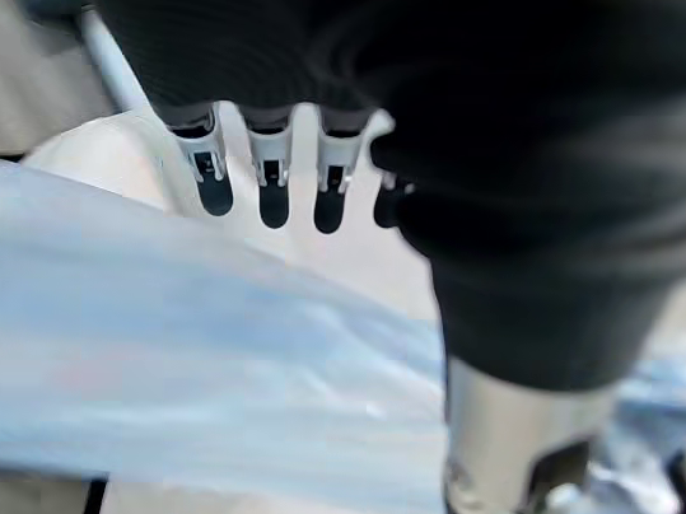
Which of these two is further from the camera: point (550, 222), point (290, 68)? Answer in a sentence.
Measured from the camera, the farther of point (550, 222) and point (290, 68) is point (290, 68).
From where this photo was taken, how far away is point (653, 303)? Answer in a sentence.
The camera sees point (653, 303) at a depth of 62 mm.
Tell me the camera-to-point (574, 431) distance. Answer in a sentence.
In this image, the depth of point (574, 431) is roughly 71 mm.
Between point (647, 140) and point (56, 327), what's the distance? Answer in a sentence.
Point (56, 327) lies at a distance from point (647, 140) of about 230 mm.
